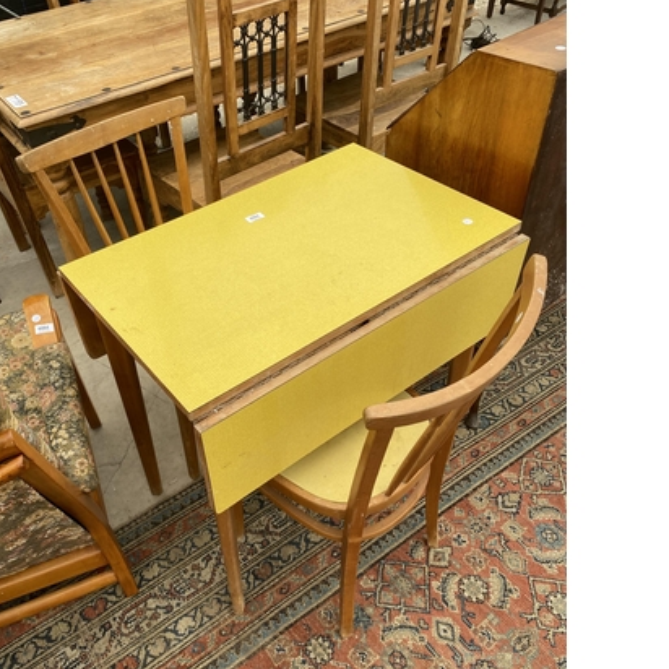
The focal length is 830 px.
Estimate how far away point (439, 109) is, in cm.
187.9
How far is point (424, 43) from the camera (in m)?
2.414
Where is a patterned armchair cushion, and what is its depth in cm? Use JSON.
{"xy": [34, 392], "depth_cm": 175.3}
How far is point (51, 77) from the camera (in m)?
2.173
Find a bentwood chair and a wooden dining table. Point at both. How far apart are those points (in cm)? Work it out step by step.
Bentwood chair: at (398, 450), depth ≈ 161.7 cm
Wooden dining table: at (291, 314), depth ≈ 149.4 cm
Offset in the image plane ≈ 33.8 cm
Depth offset = 161.7 - 149.4 = 12.3 cm
Straight-line distance = sqrt(offset in the image plane^2 + depth offset^2) = sqrt(33.8^2 + 12.3^2) = 36.0 cm
